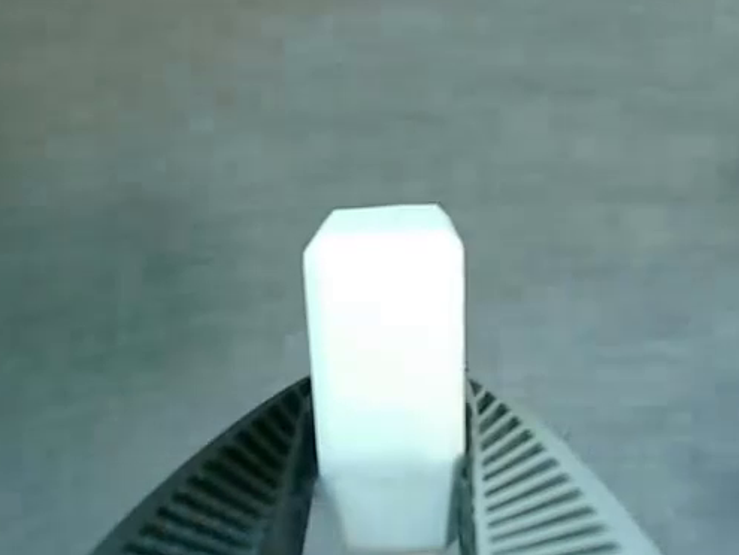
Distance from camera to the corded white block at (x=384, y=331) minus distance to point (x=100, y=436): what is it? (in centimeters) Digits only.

-14.9

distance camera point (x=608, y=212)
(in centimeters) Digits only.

22.6

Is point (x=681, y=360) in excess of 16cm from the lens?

Yes

